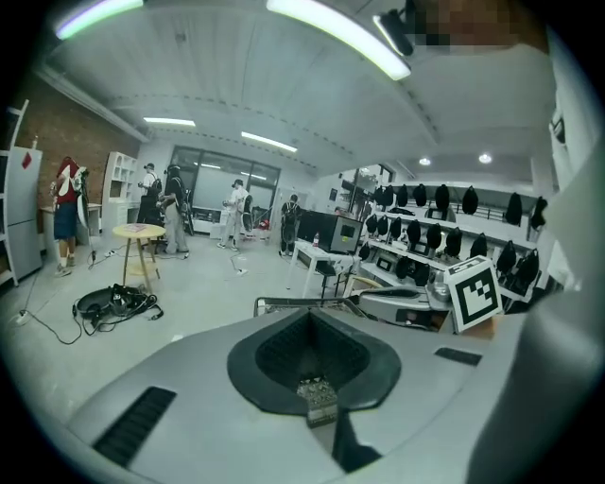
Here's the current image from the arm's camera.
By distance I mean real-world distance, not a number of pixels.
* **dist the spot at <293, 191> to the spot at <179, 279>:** 11.5 ft
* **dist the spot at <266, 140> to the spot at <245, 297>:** 9.3 ft
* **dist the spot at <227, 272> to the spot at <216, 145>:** 12.4 ft
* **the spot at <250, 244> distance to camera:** 12.5 ft
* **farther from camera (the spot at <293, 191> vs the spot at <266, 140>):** The spot at <293, 191>
